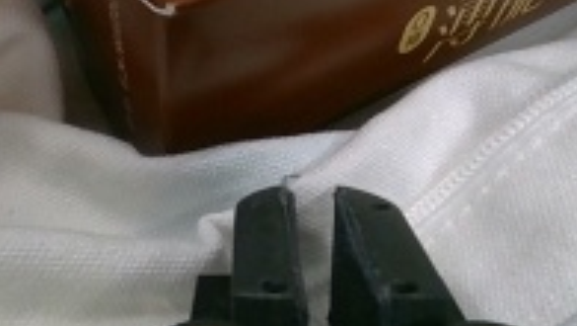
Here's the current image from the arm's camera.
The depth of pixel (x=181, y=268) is 0.09 m.
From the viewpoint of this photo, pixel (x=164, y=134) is 0.10 m away.
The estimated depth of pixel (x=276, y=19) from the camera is 0.10 m.
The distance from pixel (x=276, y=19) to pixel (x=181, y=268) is 0.04 m.
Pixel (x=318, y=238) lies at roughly 0.10 m from the camera.
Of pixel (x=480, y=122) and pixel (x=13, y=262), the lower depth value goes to pixel (x=13, y=262).
